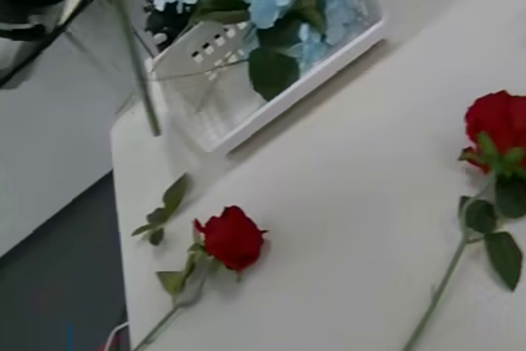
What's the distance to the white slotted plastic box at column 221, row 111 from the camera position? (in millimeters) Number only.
856
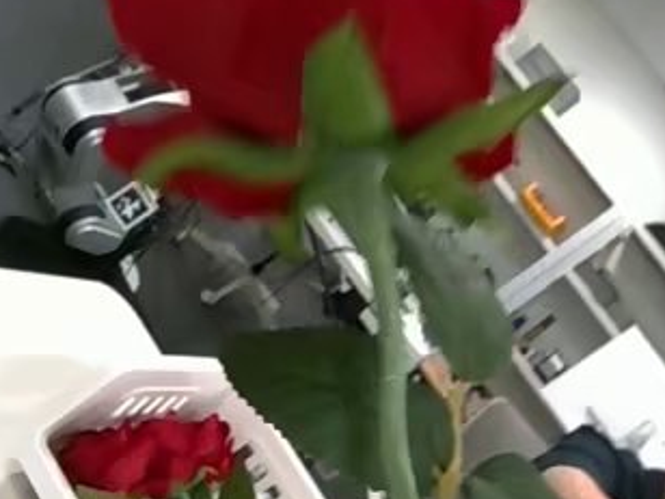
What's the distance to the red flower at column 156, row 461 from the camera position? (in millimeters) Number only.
693
